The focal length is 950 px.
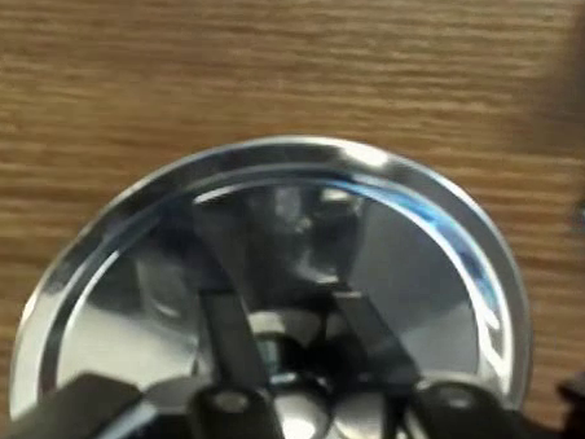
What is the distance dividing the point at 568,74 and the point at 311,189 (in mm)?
109

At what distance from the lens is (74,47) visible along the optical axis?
24.8cm

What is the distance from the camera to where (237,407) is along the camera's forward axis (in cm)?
12.4

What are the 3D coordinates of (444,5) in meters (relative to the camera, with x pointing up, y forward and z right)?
(0.055, 0.260, 0.038)

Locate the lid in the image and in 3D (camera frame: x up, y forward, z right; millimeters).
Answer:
[141, 323], at (-21, 193, -31)

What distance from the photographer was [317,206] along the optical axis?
19.2 cm

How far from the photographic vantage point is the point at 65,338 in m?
0.192

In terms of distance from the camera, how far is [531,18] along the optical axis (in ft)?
0.865

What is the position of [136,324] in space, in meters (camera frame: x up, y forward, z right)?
(-0.022, 0.192, -0.032)

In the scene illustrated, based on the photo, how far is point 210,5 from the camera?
251mm

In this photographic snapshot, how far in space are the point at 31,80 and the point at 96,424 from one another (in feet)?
0.501

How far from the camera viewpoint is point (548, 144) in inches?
10.73

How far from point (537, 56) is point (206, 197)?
119 mm

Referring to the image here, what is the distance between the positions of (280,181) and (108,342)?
49mm

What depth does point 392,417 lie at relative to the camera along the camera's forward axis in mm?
141
